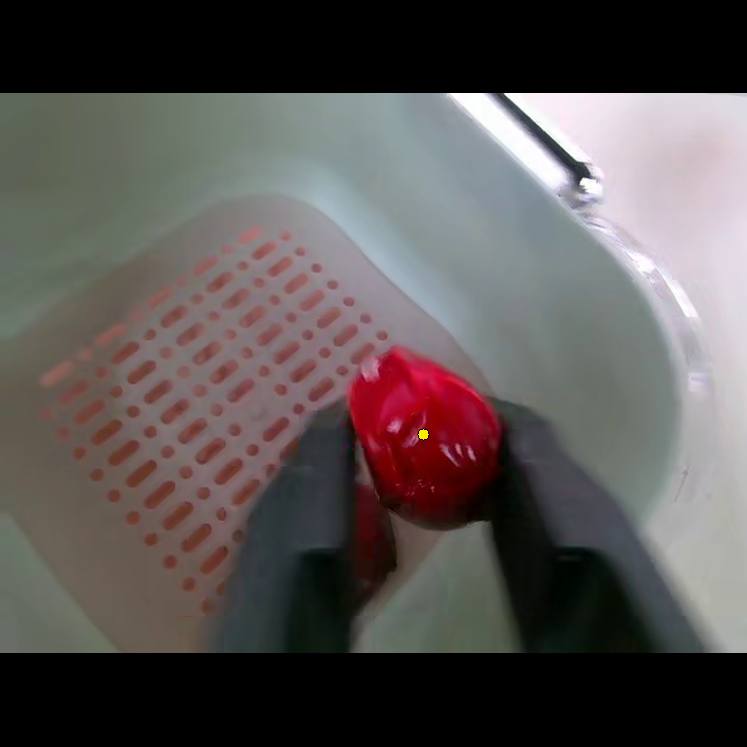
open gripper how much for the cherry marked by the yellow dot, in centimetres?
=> Approximately 2.8 centimeters
